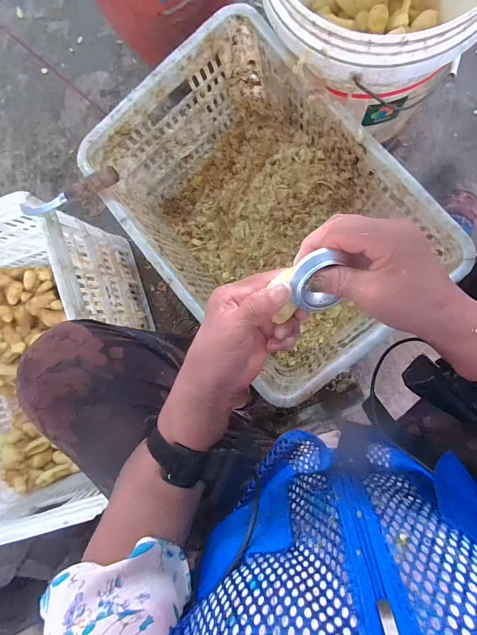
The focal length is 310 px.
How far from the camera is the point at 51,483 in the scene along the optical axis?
674 mm

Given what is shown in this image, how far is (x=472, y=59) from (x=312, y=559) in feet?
3.183

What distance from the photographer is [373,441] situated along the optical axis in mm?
395

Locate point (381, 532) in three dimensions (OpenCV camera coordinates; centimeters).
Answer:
(10.4, 15.4, 23.0)

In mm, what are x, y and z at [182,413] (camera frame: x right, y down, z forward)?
(-51, 87, 298)

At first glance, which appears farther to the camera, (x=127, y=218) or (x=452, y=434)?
(x=127, y=218)

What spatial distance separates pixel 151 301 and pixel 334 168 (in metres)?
0.509

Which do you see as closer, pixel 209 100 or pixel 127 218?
pixel 127 218

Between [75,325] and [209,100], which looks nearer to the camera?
[75,325]

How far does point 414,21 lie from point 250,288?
0.577m

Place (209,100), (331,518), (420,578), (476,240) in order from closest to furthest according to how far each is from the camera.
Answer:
(420,578)
(331,518)
(209,100)
(476,240)

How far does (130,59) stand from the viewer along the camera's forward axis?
76.9cm

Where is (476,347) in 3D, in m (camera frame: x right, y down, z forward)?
(0.176, 0.021, 0.223)

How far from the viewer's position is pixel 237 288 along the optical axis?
0.297 meters

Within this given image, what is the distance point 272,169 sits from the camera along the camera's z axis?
0.597 m

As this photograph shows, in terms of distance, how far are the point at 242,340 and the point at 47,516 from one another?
19.34 inches

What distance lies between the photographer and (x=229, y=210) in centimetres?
65.4

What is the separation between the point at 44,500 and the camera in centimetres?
62.0

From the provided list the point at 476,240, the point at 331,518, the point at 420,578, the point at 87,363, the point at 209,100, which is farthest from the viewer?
the point at 476,240

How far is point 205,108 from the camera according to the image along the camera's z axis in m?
0.572

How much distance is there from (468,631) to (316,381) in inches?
11.03

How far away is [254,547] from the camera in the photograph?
0.271m

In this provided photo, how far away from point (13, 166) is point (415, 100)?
3.128 ft
